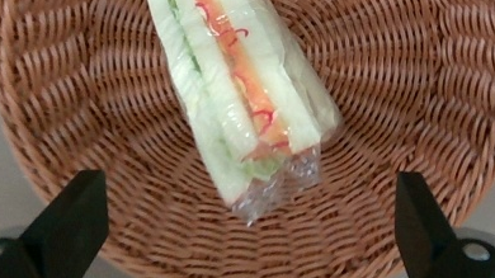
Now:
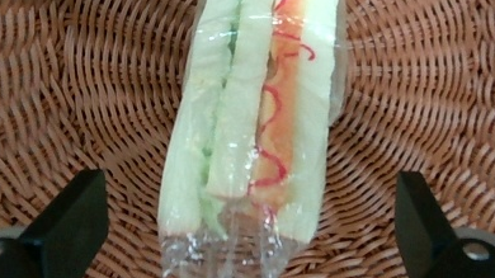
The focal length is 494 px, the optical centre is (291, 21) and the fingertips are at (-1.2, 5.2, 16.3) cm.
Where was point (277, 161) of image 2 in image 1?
[263, 112]
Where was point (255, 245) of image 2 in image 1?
[285, 167]
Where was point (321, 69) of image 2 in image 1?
[257, 35]
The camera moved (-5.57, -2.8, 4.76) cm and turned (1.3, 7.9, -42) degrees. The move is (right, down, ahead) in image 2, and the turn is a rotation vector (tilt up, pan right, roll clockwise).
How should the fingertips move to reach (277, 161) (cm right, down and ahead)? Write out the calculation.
Same point in image 1: (263, 112)
Lens distortion: small
With the camera's turn undone = (263, 112) rotated by (-1.3, -7.9, 42) degrees = (140, 57)
Shift in x = 140 - 277 = -137 px
Pixels from centre = 140 - 291 = -151 px
Depth = (focal length · move right - pixels from centre · move ahead) / shift = (494 · (-5.57) - (-151) · 4.76) / (-137) = (-2751.58 - (-718.76)) / (-137) = -2032.82 / (-137) = 14.8 cm
Right of the camera = (x - centre x) · depth / focal length = (277 - 291) · 14.8 / 494 = -0.4 cm
Down from the camera = (y - centre y) · depth / focal length = (161 - 21) · 14.8 / 494 = 4.2 cm
From the fingertips = (right, down, depth) - fingertips = (-0.4, 4.2, 14.8) - (-1.2, 5.2, 16.3) = (0.8, -1.0, -1.5) cm
Would the fingertips close on that exact spot? maybe
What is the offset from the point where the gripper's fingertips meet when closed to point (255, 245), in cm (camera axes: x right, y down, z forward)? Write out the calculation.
Same point in image 1: (285, 167)
Lens distortion: small
With the camera's turn undone = (285, 167) rotated by (-1.3, -7.9, 42) degrees = (118, 115)
Shift in x = 118 - 255 = -137 px
Pixels from centre = 118 - 291 = -173 px
Depth = (focal length · move right - pixels from centre · move ahead) / shift = (494 · (-5.57) - (-173) · 4.76) / (-137) = (-2751.58 - (-823.48)) / (-137) = -1928.1 / (-137) = 14.1 cm
Right of the camera = (x - centre x) · depth / focal length = (255 - 291) · 14.1 / 494 = -1.0 cm
Down from the camera = (y - centre y) · depth / focal length = (245 - 21) · 14.1 / 494 = 6.4 cm
From the fingertips = (right, down, depth) - fingertips = (-1.0, 6.4, 14.1) - (-1.2, 5.2, 16.3) = (0.2, 1.2, -2.2) cm
Would the fingertips close on that exact spot? yes
